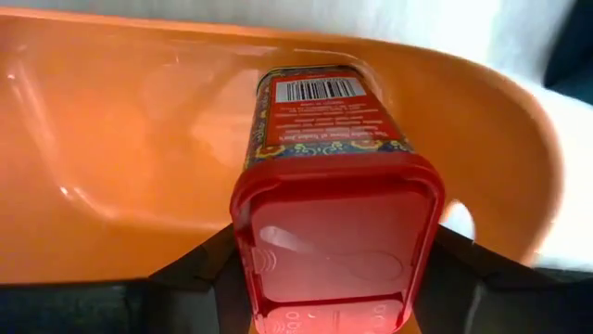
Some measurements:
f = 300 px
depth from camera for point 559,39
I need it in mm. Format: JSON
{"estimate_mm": 168}

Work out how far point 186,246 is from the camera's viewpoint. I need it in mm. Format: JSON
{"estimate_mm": 217}

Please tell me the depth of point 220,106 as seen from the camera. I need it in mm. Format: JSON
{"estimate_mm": 176}

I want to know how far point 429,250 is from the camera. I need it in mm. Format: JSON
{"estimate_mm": 73}

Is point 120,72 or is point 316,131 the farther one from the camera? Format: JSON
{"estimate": "point 120,72"}

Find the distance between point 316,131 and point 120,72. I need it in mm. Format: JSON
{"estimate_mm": 143}

